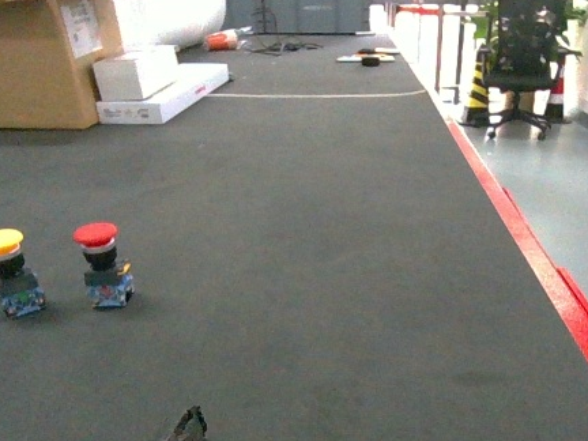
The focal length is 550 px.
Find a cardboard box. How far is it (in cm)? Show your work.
Pixel: (138, 74)
Endpoints: (132, 52), (143, 98)
Size in pixels = sqrt((143 - 132)^2 + (98 - 52)^2) = 47 px
Real size: about 9.9 cm
Depth = focal length * real size / size in pixels = 550 * 9.9 / 47 = 115.9 cm
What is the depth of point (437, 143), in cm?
106.0
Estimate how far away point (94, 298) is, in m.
0.528
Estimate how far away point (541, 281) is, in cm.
59.8
